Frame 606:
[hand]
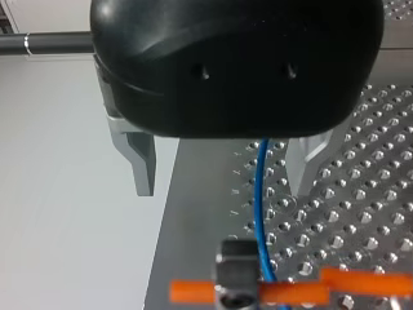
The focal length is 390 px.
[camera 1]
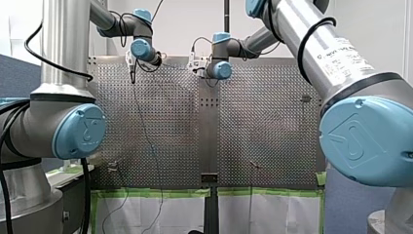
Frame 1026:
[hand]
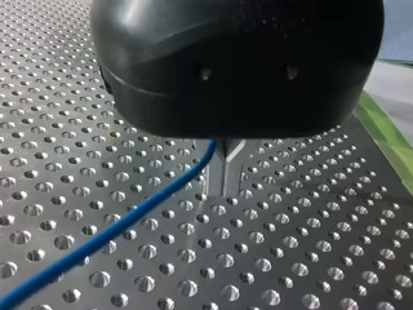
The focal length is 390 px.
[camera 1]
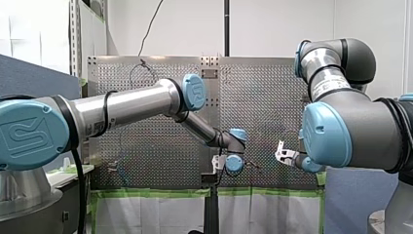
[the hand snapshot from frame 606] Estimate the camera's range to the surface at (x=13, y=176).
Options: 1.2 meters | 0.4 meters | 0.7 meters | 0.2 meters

1.2 meters

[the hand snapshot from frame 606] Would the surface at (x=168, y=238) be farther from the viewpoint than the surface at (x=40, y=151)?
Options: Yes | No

No

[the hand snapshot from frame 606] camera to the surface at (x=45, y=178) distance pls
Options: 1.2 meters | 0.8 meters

1.2 meters

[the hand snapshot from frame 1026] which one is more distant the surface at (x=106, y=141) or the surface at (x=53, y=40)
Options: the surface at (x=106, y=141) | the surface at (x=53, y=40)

the surface at (x=53, y=40)

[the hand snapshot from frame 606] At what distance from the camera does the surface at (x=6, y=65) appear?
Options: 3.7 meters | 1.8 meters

1.8 meters

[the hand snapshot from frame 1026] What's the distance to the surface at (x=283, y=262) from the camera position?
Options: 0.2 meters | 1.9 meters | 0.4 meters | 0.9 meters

0.2 meters

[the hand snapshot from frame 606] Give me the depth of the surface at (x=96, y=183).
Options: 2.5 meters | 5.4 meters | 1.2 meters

1.2 meters

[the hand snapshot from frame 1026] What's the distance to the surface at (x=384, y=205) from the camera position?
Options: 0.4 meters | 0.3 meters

0.3 meters

